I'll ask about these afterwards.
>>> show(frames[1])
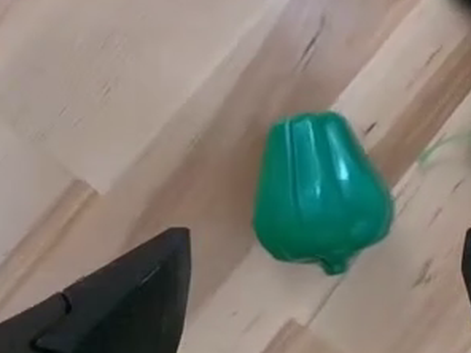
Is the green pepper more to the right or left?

Right.

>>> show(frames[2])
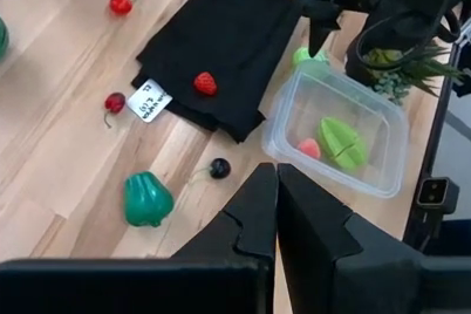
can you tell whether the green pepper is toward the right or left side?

Left.

